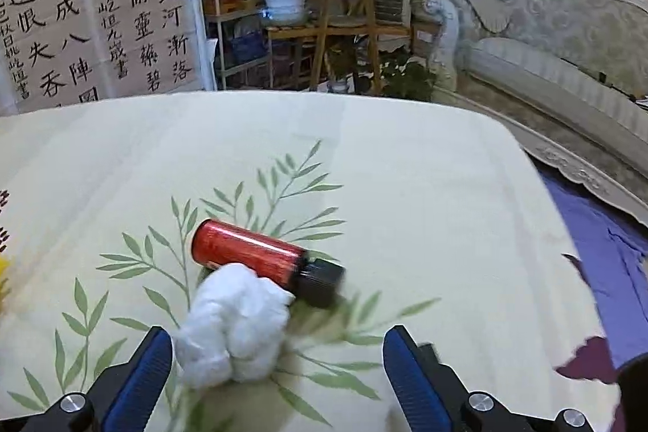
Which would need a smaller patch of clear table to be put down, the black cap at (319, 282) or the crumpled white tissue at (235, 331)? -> The black cap
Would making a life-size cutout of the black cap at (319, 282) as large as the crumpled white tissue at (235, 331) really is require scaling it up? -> Yes
